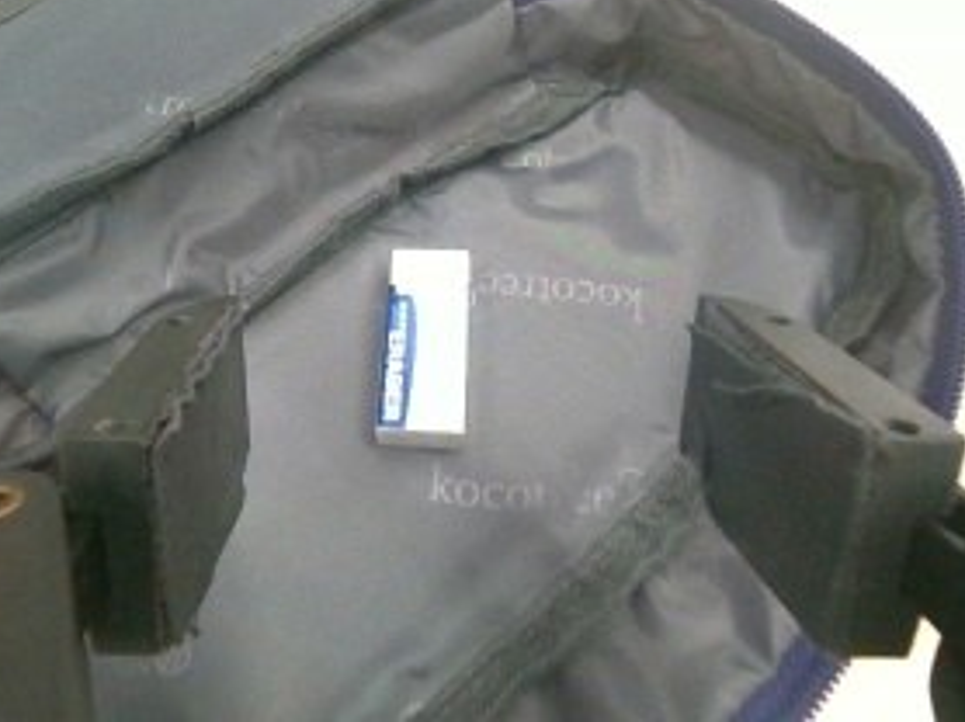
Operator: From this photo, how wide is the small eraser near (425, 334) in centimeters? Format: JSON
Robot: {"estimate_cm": 1.7}
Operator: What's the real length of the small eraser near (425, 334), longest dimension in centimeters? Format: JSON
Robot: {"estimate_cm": 4.3}
